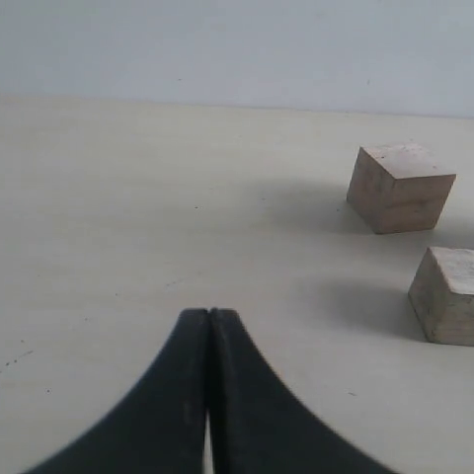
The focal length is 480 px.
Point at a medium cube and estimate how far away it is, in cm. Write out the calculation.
Location: (400, 188)
Endpoints: (348, 192), (451, 184)
Apparent size = √((451 − 348)² + (192 − 184)²) = 103 px
True size ≈ 9.1 cm
Distance = focal length × true size / apparent size = 480 × 9.1 / 103 = 42.4 cm
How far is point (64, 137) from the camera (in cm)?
57.5
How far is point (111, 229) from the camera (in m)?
0.432
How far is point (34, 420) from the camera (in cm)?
28.4
